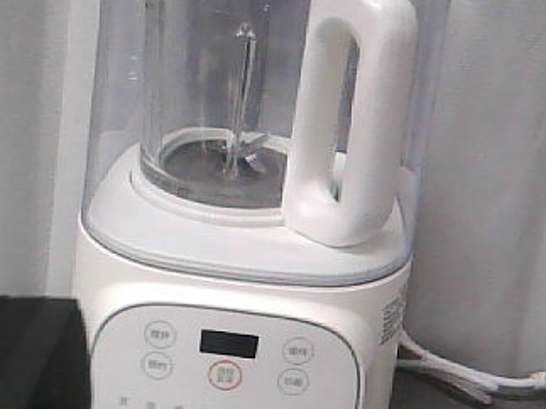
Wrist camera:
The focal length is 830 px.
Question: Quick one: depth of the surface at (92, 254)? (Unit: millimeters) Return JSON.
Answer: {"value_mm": 466}

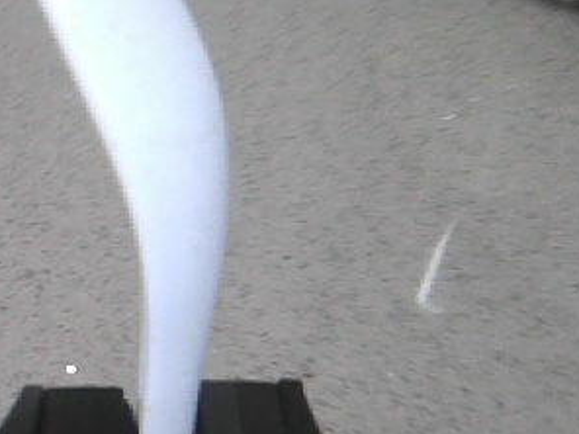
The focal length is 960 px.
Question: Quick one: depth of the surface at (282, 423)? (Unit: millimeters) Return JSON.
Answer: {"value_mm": 103}

